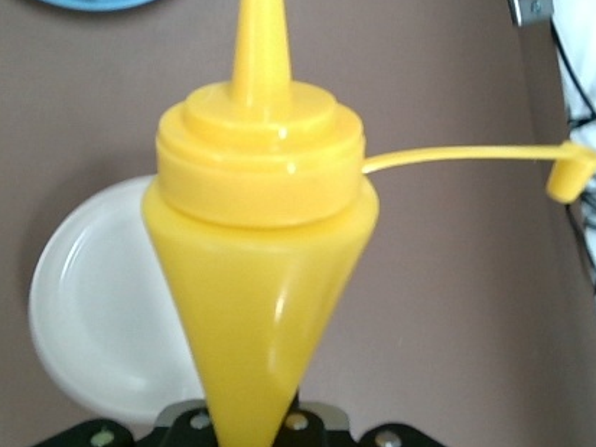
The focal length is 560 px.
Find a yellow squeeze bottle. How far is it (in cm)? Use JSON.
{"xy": [261, 205], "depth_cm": 9.2}
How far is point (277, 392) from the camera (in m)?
0.107
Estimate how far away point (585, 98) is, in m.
0.546
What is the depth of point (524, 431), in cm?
58.4
